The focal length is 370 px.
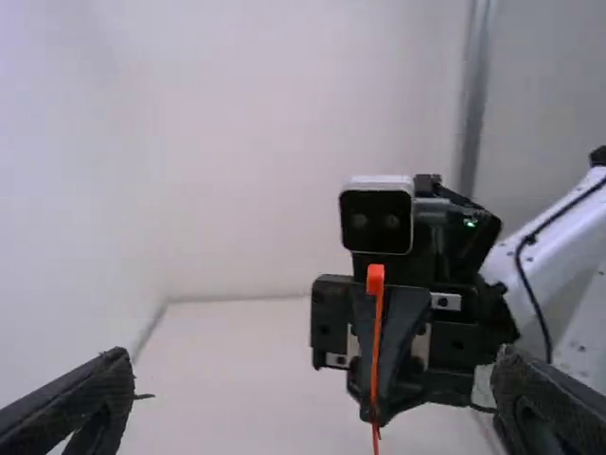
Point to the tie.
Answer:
(374, 351)

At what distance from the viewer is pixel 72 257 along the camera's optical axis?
67.3 centimetres

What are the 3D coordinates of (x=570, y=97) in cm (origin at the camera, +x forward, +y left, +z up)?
(82.5, -58.5, 30.2)

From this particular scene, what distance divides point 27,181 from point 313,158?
22.00 inches

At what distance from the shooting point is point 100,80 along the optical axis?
2.592 ft

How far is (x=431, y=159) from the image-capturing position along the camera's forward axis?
0.90 m

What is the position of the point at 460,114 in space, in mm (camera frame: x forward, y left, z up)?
(836, -340, 266)

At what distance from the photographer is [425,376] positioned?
0.702 ft

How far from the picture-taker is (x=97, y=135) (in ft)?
2.53

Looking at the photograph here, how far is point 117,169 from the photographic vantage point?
0.85 m

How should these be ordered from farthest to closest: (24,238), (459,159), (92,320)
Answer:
1. (459,159)
2. (92,320)
3. (24,238)

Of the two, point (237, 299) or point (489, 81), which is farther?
point (237, 299)

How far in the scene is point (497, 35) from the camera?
0.78m

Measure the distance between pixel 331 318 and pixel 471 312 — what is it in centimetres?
8.5

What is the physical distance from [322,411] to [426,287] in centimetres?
52.0

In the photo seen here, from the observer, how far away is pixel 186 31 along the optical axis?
2.542 ft

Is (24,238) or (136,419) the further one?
(136,419)

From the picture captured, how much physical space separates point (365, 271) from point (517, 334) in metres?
0.20
